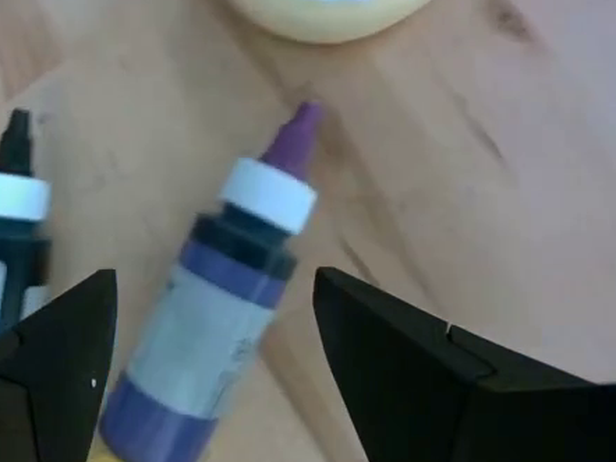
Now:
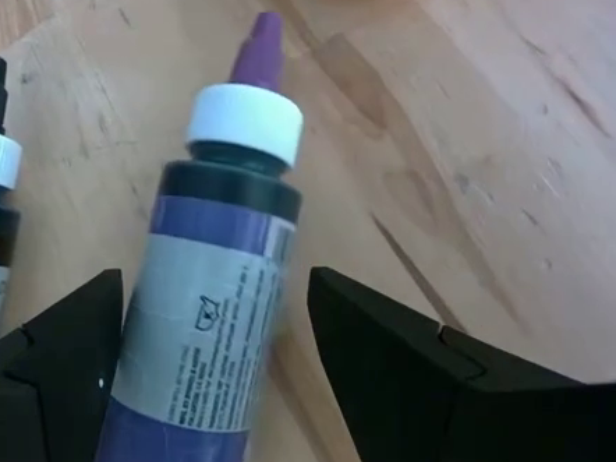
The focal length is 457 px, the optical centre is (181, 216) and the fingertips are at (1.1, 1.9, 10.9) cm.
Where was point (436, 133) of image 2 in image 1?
[383, 167]
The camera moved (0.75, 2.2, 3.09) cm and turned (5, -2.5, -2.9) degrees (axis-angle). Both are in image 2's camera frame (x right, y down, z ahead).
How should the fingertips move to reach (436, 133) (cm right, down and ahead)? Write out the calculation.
In image 1: (383, 167)
Lens distortion: small
Without the rotation = (383, 167) rotated by (-5, 2.5, 2.9) degrees = (408, 217)
Parallax in y = 217 - 133 = 84 px
Pixels from centre = 217 - 216 = 1 px
Depth = (focal length × move down - pixels from centre × move ahead) / parallax = (457 × 2.2 - 1 × 3.09) / 84 = (1005.4 - 3.09) / 84 = 1002.31 / 84 = 11.9 cm
Right of the camera = (x - centre x) × depth / focal length = (436 - 181) × 11.9 / 457 = 6.6 cm
Down from the camera = (y - centre y) × depth / focal length = (133 - 216) × 11.9 / 457 = -2.2 cm
From the fingertips = (right, down, depth) - fingertips = (6.6, -2.2, 11.9) - (1.1, 1.9, 10.9) = (5.5, -4.1, 1.0) cm
Between the fingers? no
